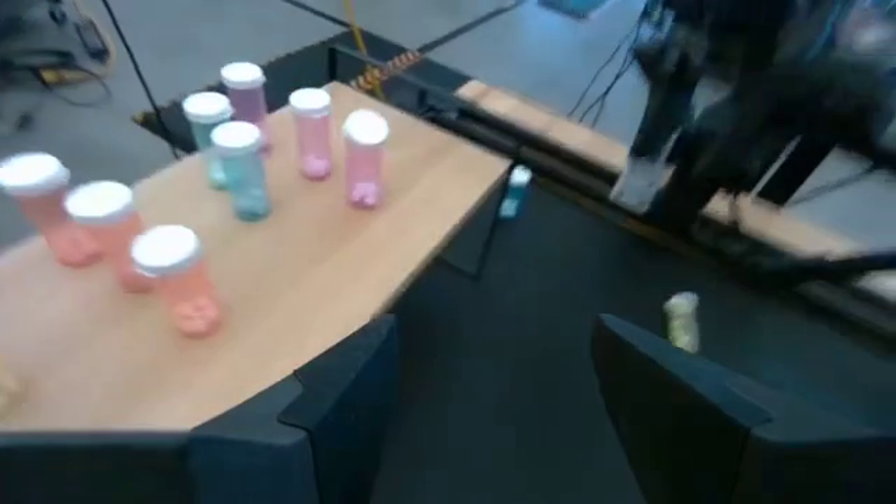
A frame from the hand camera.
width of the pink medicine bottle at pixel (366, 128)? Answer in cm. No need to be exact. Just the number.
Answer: 2
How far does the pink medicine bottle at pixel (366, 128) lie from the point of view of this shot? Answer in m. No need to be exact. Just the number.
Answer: 0.28
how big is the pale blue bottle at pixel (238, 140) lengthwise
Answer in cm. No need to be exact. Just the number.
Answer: 6
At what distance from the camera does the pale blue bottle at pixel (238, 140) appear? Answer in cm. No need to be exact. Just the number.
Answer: 26
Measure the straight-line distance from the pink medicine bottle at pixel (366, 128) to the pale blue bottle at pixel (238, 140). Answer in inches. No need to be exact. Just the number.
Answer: 3
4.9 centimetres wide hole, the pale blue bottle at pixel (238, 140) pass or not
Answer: yes
